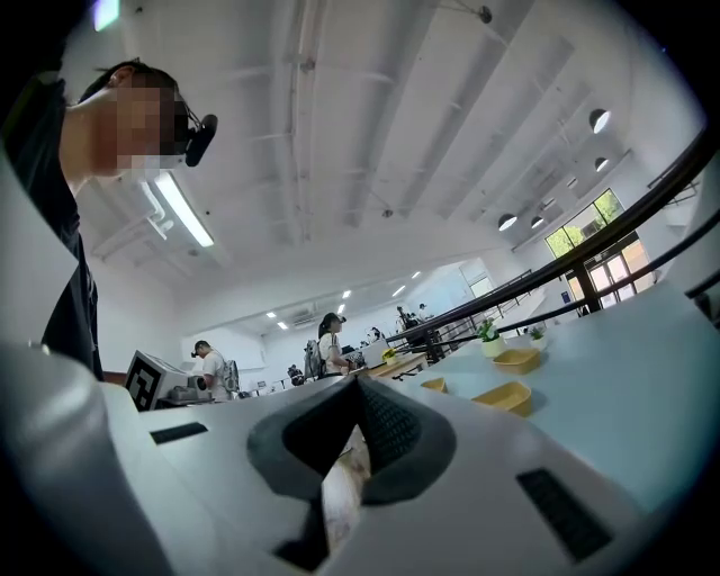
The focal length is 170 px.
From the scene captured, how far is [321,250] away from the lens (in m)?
3.35

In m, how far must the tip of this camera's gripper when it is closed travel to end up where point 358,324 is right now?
5.55

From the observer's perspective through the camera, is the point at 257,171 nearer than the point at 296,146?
No

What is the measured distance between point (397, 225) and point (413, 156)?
1.63 metres

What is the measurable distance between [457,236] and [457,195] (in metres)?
1.13

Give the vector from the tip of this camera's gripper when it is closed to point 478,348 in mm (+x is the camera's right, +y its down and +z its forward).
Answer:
(733, 284, 776)

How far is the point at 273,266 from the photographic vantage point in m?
3.06

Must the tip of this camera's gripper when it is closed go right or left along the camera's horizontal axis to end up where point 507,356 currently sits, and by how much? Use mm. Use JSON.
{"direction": "right", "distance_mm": 580}

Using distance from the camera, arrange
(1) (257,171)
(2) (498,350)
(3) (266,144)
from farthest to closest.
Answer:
(1) (257,171), (3) (266,144), (2) (498,350)

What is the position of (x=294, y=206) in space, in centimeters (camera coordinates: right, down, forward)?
(-103.3, -137.8, 245.4)

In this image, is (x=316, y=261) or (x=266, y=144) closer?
(x=266, y=144)

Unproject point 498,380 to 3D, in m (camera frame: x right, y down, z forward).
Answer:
(0.460, 0.290, 0.428)

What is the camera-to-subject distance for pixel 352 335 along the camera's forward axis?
544.5 centimetres

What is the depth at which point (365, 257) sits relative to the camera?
3475 mm

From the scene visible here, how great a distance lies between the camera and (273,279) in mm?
2966

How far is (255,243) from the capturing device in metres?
2.91

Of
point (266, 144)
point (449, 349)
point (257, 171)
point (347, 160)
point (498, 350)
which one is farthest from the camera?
point (449, 349)

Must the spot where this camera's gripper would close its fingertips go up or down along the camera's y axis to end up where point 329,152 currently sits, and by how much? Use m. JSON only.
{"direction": "up", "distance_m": 2.066}

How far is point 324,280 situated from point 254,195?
184.7 cm

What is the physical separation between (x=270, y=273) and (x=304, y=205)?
1.41 meters

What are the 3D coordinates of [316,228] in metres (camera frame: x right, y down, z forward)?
(-0.864, -1.304, 3.307)

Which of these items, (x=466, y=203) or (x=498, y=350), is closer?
(x=498, y=350)

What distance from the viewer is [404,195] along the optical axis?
135.88 inches

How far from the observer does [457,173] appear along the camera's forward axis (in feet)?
10.16

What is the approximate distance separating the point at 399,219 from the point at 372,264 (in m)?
1.56

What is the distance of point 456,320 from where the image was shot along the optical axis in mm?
1226

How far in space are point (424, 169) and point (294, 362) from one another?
671.1 cm
